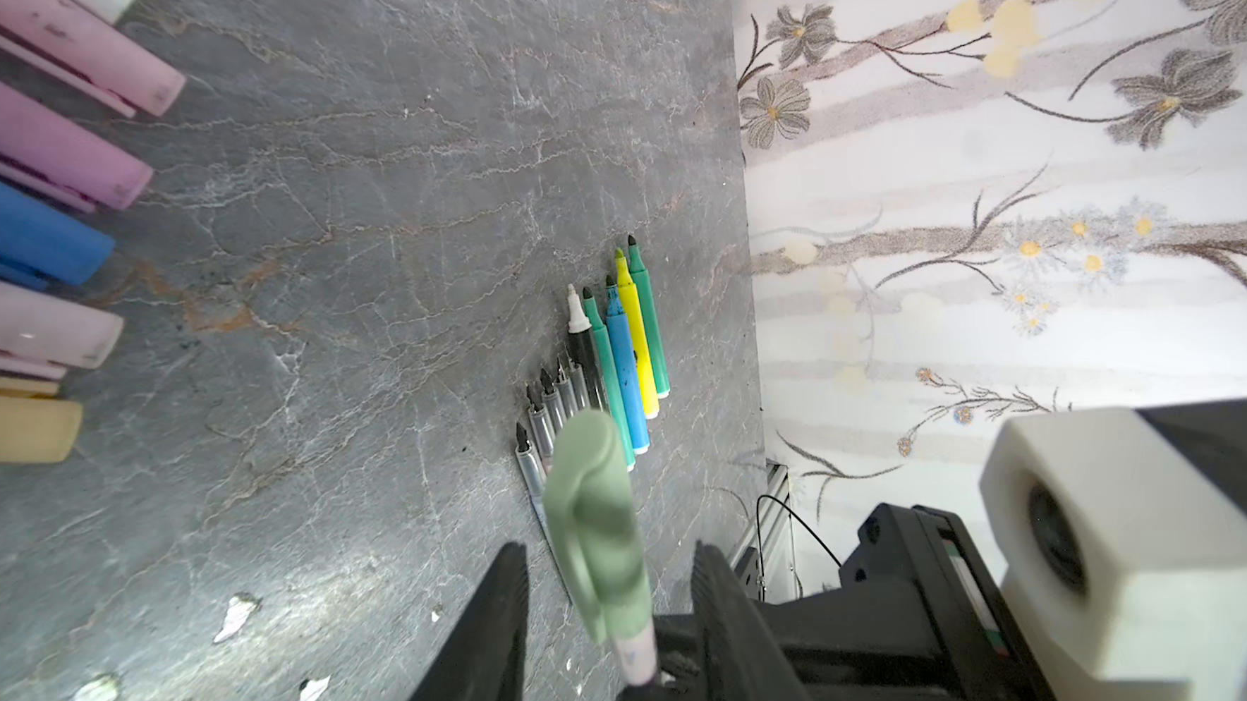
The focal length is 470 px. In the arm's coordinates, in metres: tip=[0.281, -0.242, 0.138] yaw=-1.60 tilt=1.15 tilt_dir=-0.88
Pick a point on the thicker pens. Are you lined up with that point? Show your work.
Thicker pens: at (625, 348)
Spot straight below the gripper: (610, 567)
Error right in the picture ≈ 0.200 m
Error up in the picture ≈ 0.057 m
Picture right, in the arm's axes = (cos(yaw), sin(yaw)) = (cos(-1.60), sin(-1.60)) = (-0.029, -1.000)
Picture up, in the arm's axes = (-sin(yaw), cos(yaw)) = (1.000, -0.029)
Move = error right · picture right + error up · picture up = 0.200 · (-0.029, -1.000) + 0.057 · (1.000, -0.029) = (0.051, -0.202) m
Target = tip + move = (0.281, -0.242) + (0.051, -0.202) = (0.332, -0.444) m
Length of the move = √(0.051² + (-0.202)²) = 0.208 m
Lined up (within 0.02 m)? 0.208 ≥ 0.02, so no
